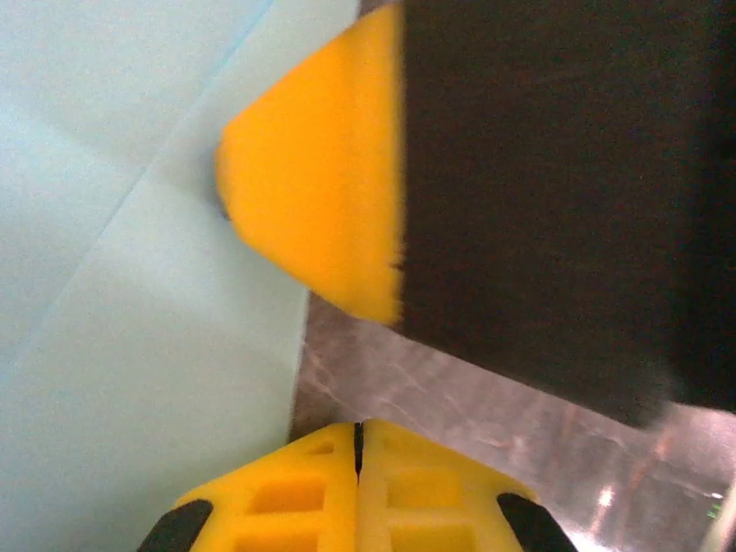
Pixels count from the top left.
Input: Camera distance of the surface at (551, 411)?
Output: 0.141 meters.
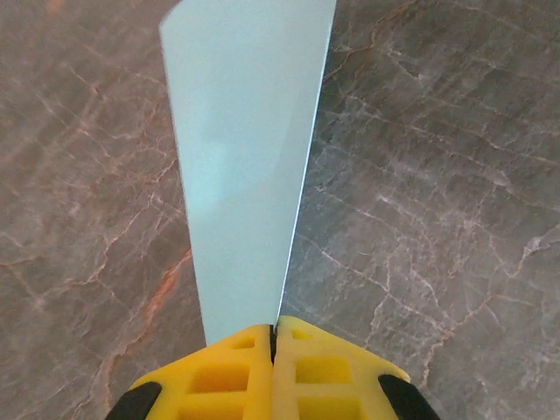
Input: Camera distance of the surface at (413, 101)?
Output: 0.123 meters.
